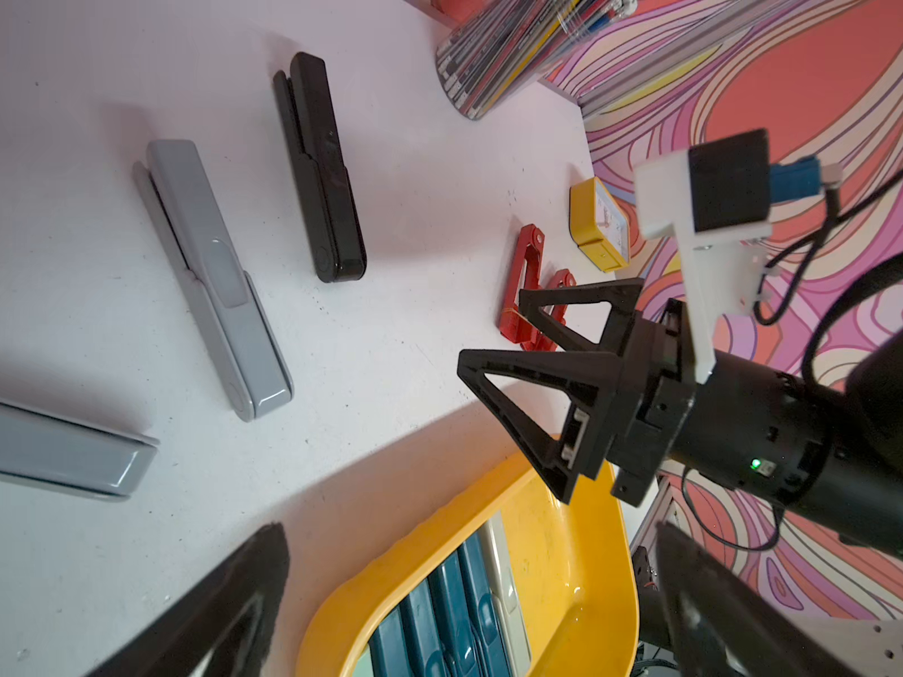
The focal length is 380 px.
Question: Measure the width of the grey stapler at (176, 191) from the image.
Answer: 0.033 m, roughly.

